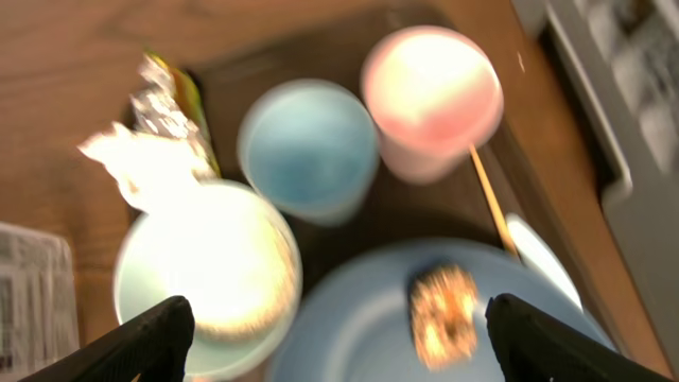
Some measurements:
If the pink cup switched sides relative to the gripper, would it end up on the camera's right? no
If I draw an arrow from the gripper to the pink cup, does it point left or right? right
